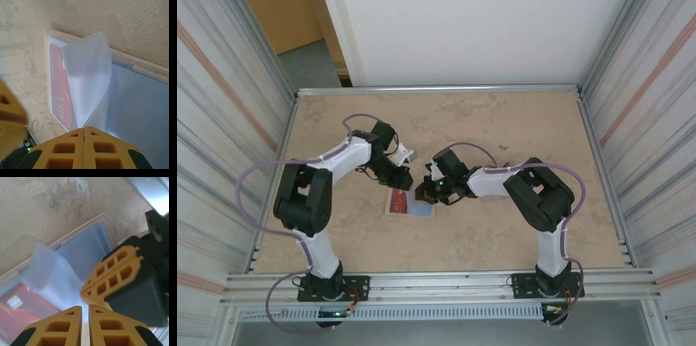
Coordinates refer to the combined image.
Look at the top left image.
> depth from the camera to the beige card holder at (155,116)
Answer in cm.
Roughly 7.0 centimetres
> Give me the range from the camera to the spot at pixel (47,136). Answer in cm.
Roughly 25.6 centimetres
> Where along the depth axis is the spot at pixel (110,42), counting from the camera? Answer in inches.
Roughly 3.4 inches
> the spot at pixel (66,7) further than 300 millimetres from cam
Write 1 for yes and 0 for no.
0
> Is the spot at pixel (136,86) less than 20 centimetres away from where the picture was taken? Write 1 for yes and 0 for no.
1
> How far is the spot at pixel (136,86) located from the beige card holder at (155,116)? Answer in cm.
Roughly 1.8 centimetres
